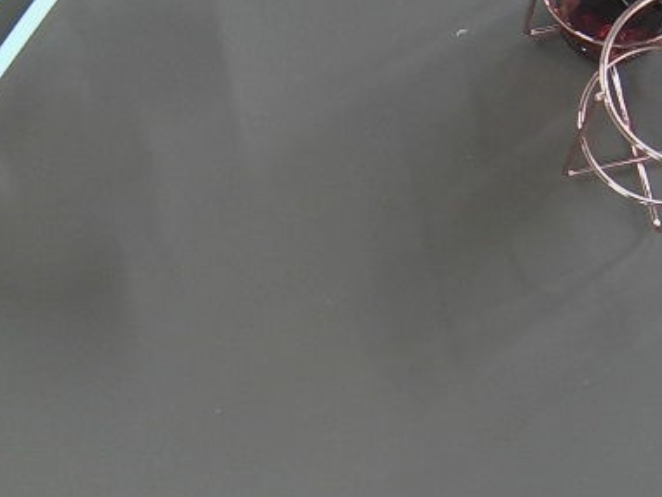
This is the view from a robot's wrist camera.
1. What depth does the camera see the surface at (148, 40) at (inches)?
19.9 inches
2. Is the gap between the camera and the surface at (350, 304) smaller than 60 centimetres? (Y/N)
Y
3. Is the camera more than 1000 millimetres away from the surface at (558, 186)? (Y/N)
N
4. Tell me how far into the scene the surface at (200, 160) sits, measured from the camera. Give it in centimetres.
48.7 centimetres
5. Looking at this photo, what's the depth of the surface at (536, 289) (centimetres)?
44.5 centimetres
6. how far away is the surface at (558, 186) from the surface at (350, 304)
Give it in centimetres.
13.7 centimetres
